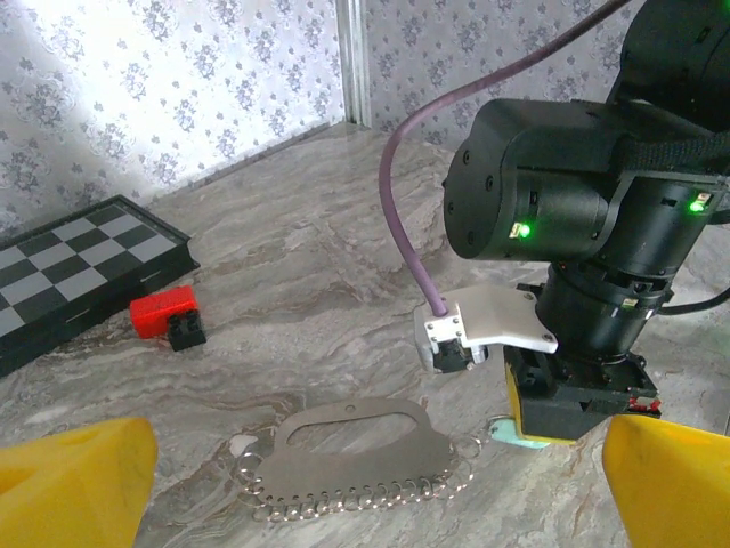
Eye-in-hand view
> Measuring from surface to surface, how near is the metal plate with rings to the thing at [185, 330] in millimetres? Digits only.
130
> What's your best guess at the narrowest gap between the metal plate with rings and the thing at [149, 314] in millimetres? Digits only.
159
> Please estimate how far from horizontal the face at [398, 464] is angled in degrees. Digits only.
0
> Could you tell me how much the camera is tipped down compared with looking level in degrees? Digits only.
38
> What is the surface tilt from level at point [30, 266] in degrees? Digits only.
0
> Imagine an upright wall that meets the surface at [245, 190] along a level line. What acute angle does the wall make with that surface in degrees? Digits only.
90
